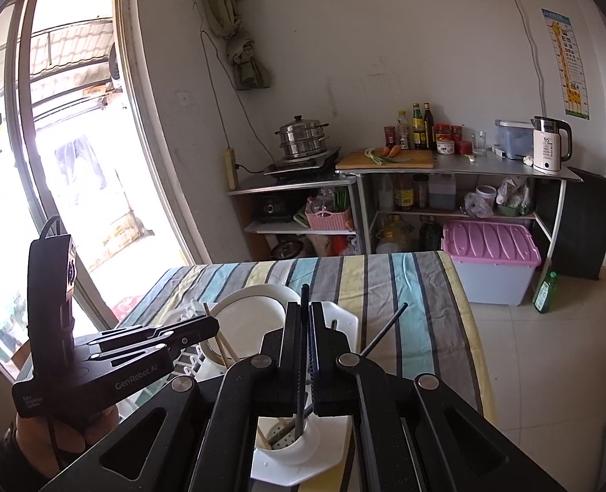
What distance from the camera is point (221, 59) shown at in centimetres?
106.0

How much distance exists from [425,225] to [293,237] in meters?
0.704

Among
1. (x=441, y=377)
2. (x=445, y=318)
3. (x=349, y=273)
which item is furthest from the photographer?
(x=349, y=273)

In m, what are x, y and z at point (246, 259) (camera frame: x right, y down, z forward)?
(-0.318, 0.078, 1.411)

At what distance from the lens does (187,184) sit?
1.036 meters

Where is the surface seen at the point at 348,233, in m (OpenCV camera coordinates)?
(0.196, -0.053, 1.100)

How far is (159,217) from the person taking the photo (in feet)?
3.725

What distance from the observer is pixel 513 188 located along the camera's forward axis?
0.865m

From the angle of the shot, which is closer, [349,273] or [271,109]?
[349,273]

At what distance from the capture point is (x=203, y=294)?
489 millimetres

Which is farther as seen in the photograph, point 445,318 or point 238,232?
point 238,232

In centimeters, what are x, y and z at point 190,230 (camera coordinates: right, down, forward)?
(-53.7, -7.3, 114.0)

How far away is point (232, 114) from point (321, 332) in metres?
1.387

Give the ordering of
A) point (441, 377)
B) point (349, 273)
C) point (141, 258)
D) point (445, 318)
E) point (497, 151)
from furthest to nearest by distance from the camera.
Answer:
point (141, 258) > point (497, 151) > point (349, 273) > point (445, 318) > point (441, 377)

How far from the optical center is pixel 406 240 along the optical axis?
48.69 inches

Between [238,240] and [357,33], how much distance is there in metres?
1.285

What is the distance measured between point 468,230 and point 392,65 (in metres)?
0.891

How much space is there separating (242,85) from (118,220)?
8.008 ft

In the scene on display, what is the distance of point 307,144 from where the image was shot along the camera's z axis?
1089mm

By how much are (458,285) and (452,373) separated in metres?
0.165

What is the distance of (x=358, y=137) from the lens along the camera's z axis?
1.224 meters

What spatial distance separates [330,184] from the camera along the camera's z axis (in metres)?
0.991

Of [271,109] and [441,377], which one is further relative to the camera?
[271,109]
